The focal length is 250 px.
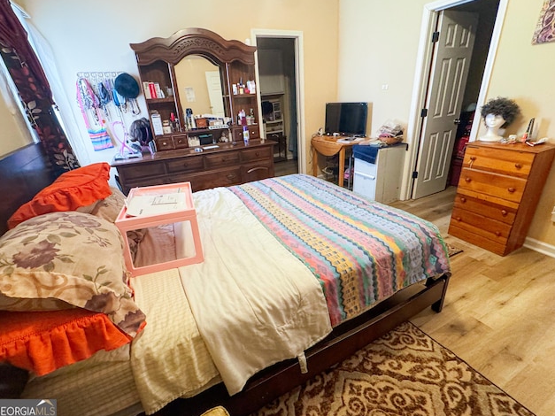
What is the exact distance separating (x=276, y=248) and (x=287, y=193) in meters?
0.77

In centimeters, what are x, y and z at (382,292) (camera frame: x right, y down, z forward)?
(53, 42, 128)

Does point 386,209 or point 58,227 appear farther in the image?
point 386,209

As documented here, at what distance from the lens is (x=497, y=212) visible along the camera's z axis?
2.18 metres

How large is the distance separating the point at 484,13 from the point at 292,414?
16.3 feet

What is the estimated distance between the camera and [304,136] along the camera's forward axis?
394cm

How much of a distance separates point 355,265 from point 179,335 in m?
0.79

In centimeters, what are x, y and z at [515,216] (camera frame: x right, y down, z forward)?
(192, 7, 207)

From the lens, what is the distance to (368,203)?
1767 mm

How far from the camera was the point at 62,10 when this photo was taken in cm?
241

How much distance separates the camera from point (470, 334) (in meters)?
1.56

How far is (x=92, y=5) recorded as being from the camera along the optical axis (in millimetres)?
2492

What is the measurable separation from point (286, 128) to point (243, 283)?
4.84 meters

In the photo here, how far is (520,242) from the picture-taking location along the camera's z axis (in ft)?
7.53

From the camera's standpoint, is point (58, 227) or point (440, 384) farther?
point (440, 384)

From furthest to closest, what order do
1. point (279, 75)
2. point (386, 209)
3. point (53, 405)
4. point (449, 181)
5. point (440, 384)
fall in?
point (279, 75)
point (449, 181)
point (386, 209)
point (440, 384)
point (53, 405)

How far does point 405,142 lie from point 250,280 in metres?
2.96

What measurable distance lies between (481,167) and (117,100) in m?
3.66

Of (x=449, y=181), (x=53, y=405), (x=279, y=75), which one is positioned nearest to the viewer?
(x=53, y=405)

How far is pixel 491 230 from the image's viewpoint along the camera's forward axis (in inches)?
88.6

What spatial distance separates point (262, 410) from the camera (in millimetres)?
1235

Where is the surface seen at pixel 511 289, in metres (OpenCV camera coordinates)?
(1.71, 0.60, 1.87)

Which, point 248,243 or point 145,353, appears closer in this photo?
point 145,353
